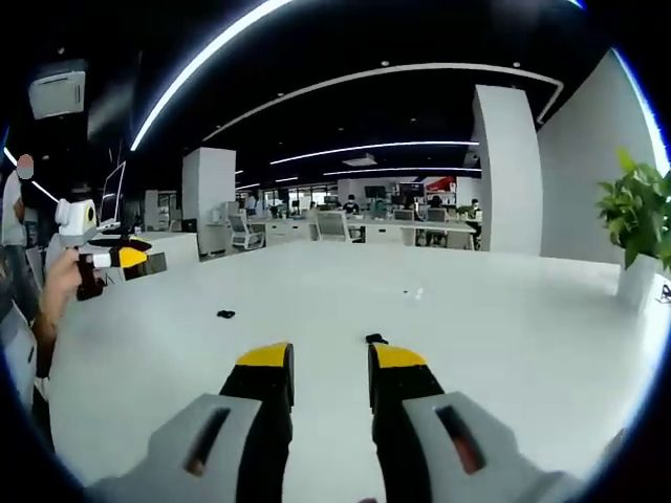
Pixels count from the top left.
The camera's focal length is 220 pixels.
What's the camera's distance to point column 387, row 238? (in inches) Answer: I'd say 97.7 inches.
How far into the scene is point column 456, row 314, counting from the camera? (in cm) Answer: It's about 32.3 centimetres away.
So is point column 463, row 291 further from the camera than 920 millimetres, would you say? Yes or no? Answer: No
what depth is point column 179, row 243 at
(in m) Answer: Roughly 1.808 metres from the viewpoint.
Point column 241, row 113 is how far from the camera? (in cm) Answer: I'd say 299.8 centimetres.
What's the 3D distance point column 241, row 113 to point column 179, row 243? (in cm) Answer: About 255.9 centimetres, straight-line.
